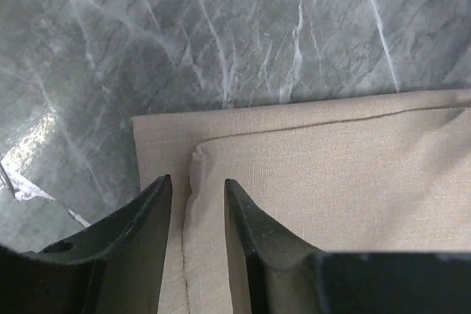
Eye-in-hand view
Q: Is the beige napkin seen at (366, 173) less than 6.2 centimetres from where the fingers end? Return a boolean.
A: False
